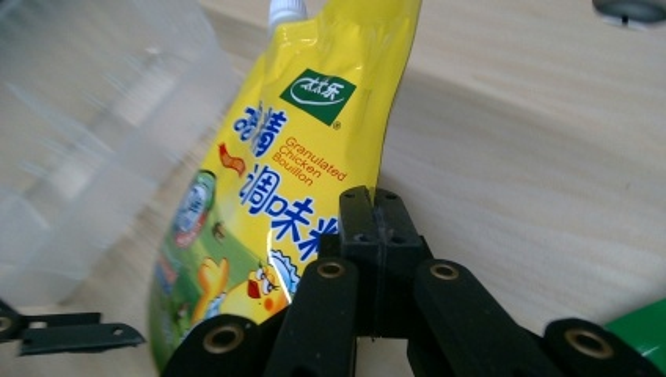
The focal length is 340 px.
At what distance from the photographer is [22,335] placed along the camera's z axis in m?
0.129

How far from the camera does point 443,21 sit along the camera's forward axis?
9.70 inches

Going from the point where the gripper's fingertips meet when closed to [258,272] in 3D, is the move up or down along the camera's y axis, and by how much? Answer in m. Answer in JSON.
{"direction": "down", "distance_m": 0.020}

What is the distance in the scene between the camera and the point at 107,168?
8.17 inches

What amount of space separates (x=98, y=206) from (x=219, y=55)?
12.8 cm

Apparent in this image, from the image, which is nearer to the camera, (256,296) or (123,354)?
(256,296)

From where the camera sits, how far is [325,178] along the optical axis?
120 mm

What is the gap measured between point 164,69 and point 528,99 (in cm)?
29.8

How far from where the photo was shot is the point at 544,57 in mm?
212

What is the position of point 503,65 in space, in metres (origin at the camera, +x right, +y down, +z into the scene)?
(0.110, -0.079, 0.218)

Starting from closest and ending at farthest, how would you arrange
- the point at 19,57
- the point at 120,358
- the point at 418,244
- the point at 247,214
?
the point at 418,244 < the point at 247,214 < the point at 120,358 < the point at 19,57

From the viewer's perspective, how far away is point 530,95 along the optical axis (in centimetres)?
20.4

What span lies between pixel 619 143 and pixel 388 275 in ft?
0.580

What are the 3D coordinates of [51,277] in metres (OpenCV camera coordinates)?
(-0.175, 0.055, 0.211)

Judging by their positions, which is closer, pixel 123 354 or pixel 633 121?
pixel 633 121

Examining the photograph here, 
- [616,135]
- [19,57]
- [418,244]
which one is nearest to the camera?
[418,244]

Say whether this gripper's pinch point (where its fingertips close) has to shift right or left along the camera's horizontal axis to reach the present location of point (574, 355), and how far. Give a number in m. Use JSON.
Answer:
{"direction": "right", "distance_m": 0.028}

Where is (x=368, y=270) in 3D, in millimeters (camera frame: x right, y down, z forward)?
(8, 19, 78)

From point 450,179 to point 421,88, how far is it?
7.0 cm

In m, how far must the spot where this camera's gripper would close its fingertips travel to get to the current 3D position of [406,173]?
0.101

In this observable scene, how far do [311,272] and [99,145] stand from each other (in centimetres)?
30.4

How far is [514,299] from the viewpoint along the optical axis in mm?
163

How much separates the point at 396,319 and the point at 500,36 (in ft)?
0.725

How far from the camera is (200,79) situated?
235 mm

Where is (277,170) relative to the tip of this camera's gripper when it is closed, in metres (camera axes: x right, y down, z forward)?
(-0.030, -0.013, 0.017)

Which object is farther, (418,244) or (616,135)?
(616,135)

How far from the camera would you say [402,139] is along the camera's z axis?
0.710 feet
